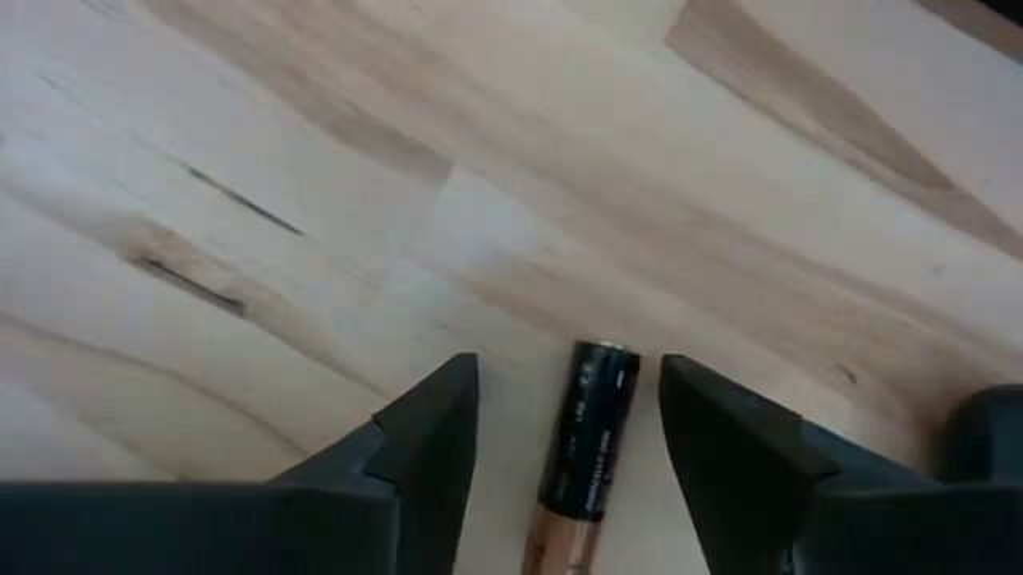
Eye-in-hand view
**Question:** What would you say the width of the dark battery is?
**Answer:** 1.3 cm

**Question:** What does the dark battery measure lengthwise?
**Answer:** 3.5 cm

